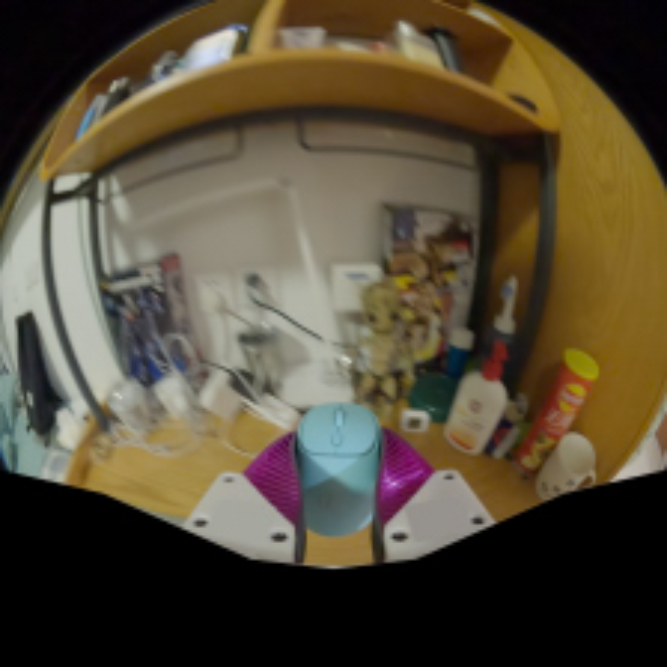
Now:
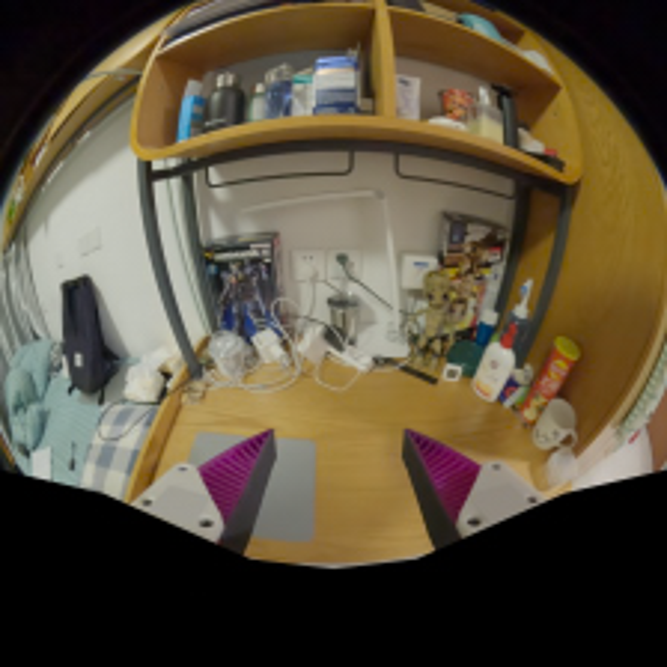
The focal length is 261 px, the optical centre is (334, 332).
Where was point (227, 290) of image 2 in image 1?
[125, 328]
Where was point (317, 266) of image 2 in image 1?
[224, 293]
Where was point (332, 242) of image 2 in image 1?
[238, 260]
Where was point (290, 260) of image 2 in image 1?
[193, 288]
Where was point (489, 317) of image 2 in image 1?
[462, 338]
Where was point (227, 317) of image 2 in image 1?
[132, 360]
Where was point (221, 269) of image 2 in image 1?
[117, 302]
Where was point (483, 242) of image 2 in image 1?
[442, 237]
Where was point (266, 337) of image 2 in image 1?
[168, 386]
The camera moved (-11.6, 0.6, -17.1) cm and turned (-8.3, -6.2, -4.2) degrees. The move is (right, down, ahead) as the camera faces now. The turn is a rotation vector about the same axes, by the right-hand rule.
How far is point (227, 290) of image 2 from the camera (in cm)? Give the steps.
In image 1: (125, 328)
Lens distortion: too large to triangulate
Depth by eye ≈ 63.1 cm
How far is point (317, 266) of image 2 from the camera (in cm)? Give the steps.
In image 1: (224, 293)
Lens distortion: too large to triangulate
Depth by eye ≈ 67.3 cm
